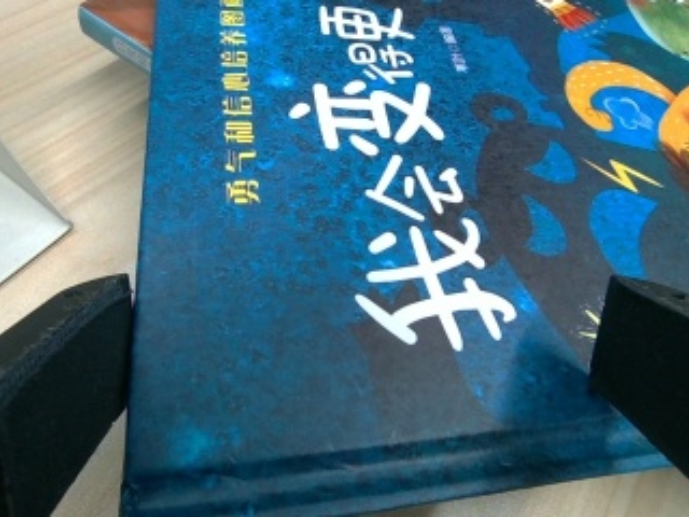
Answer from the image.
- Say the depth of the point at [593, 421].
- In this image, the depth of the point at [593, 421] is roughly 8.6 centimeters.
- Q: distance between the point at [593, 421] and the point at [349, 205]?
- The real-world distance between the point at [593, 421] and the point at [349, 205] is approximately 6.1 centimeters.
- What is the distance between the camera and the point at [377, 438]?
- The point at [377, 438] sits 7.6 centimeters from the camera.
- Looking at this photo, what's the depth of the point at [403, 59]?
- Seen from the camera, the point at [403, 59] lies at a depth of 13.7 centimeters.
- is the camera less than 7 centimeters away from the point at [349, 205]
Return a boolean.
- false
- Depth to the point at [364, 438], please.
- From where the picture was taken, the point at [364, 438] is about 7.6 centimeters away.
